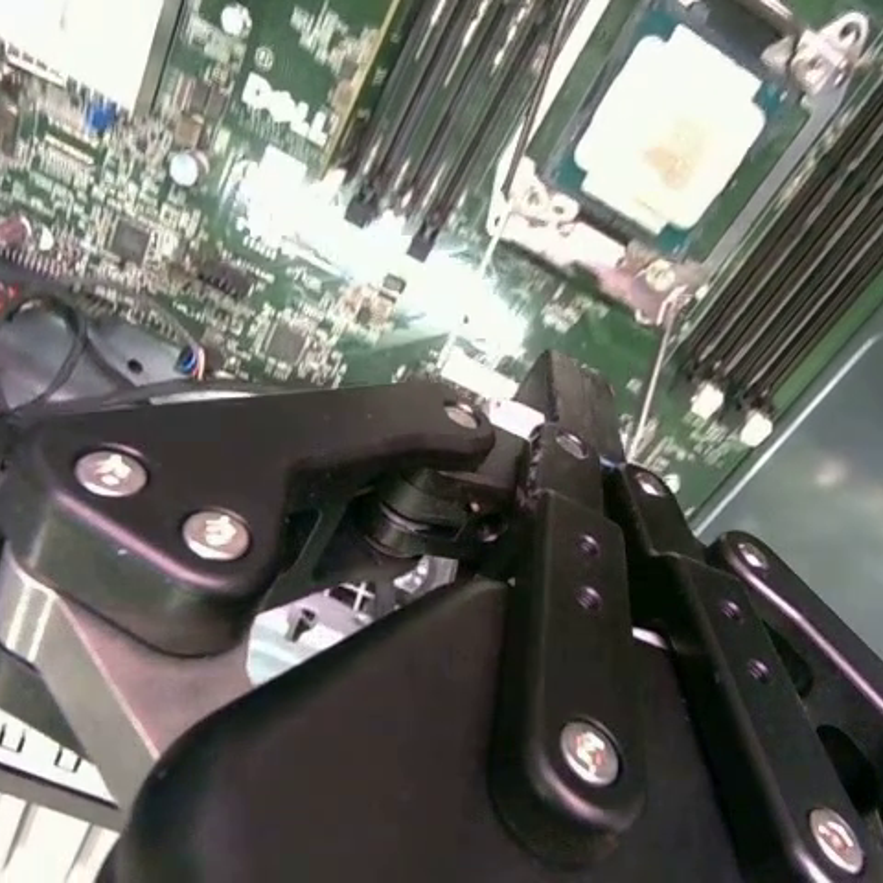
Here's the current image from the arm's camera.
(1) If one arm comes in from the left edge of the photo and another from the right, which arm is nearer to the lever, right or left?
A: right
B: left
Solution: A
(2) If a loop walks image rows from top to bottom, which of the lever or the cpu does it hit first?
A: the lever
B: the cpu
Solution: B
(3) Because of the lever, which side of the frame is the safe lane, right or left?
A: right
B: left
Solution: B
